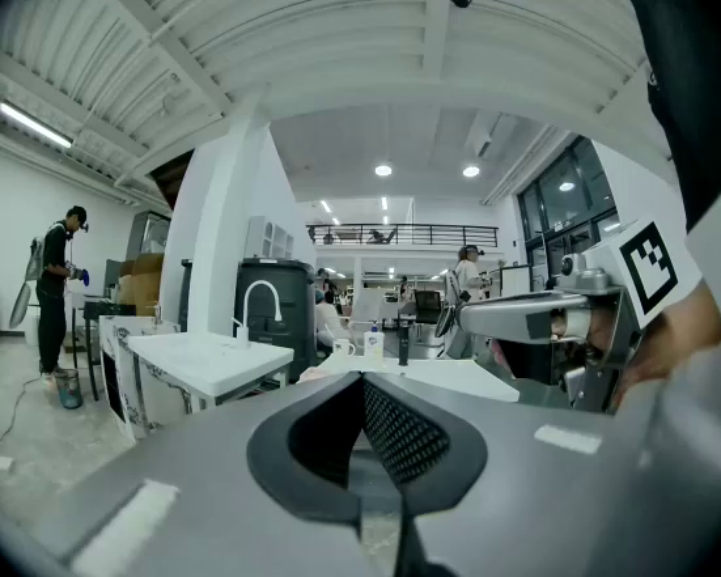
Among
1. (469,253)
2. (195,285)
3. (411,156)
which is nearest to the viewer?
(195,285)

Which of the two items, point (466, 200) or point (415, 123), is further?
point (466, 200)

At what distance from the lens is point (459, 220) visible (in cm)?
633.6

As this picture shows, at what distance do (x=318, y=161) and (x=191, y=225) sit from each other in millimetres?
5588

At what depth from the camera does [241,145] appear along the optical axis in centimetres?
110.9

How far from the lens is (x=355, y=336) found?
5.166ft

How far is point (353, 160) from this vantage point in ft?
18.528

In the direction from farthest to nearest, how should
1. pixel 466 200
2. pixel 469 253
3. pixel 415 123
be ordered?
pixel 466 200, pixel 415 123, pixel 469 253

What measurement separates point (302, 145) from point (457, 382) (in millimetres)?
6769

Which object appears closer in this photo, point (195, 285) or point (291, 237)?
point (195, 285)

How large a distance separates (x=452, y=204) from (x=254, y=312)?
7.257 meters

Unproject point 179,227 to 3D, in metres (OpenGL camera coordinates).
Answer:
(-1.753, 0.580, -1.456)

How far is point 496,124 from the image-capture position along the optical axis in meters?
3.283

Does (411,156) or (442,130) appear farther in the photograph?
(411,156)

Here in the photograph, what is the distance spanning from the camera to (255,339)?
1289mm

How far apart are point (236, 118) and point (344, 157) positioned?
5238 mm

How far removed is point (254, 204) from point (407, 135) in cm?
467.4

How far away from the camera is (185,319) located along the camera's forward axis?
131.9 centimetres

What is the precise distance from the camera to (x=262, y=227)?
2.492 metres

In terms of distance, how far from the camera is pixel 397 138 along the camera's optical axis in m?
4.681

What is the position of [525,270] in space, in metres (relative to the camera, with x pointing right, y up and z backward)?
(1.881, 0.192, -1.860)

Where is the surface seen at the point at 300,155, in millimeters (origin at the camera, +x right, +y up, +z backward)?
(-1936, 4280, -5405)

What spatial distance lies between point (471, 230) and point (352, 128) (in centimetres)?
507.9
